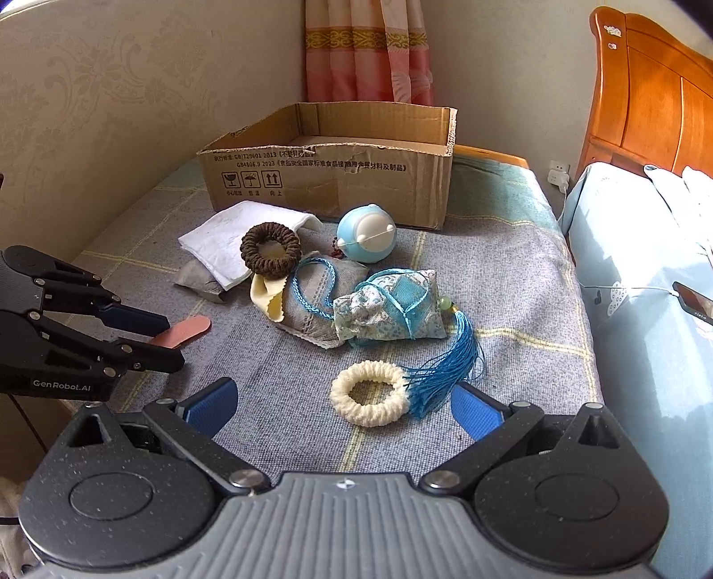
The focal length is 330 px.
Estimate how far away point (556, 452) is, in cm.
5.8
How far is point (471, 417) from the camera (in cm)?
11.1
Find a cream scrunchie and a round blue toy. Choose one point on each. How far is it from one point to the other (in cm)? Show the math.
Cream scrunchie: pixel (372, 415), depth ≈ 16.5 cm
Round blue toy: pixel (367, 230), depth ≈ 24.1 cm
Gap in the image plane ≈ 11.3 cm
Depth gap = 24.1 - 16.5 = 7.6 cm
Straight-line distance = √(gap in the image plane² + depth gap²) = √(11.3² + 7.6²) = 13.6 cm
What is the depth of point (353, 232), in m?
0.242
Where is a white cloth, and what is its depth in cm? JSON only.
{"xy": [214, 242], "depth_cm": 26.0}
